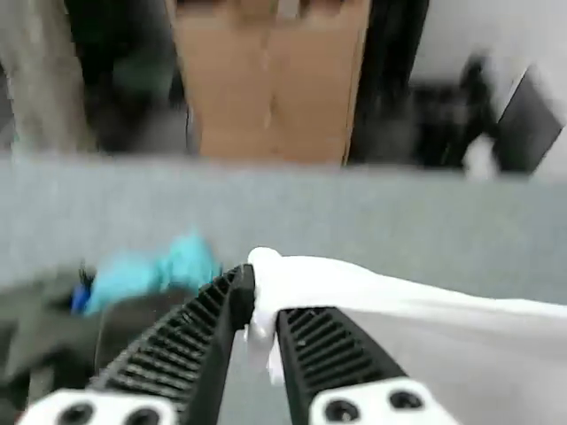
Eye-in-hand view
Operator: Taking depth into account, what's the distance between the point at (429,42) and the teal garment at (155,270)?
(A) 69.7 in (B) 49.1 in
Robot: B
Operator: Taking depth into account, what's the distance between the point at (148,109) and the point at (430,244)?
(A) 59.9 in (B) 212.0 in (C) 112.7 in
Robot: A
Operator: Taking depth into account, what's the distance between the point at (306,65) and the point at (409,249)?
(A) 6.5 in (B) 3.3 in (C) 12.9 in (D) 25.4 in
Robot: D
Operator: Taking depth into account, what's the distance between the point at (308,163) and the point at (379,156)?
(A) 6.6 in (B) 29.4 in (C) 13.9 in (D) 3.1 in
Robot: C
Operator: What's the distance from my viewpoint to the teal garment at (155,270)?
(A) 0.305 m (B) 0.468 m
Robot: B
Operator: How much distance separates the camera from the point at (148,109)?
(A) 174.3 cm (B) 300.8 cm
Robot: A
